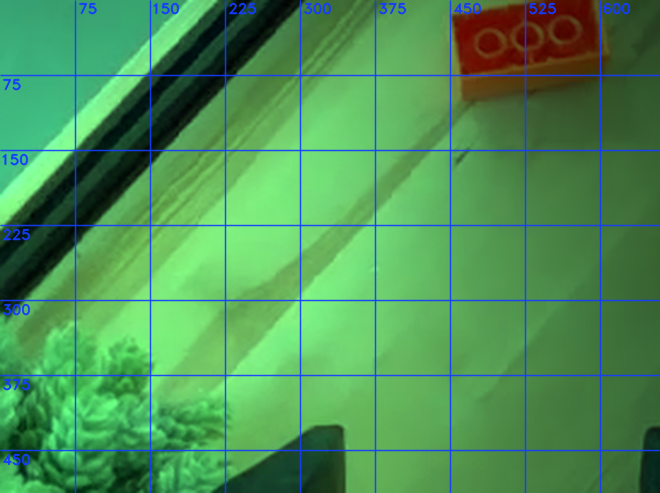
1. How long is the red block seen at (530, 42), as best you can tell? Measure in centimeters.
6.6 cm
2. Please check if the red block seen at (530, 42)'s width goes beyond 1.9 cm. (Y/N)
Y
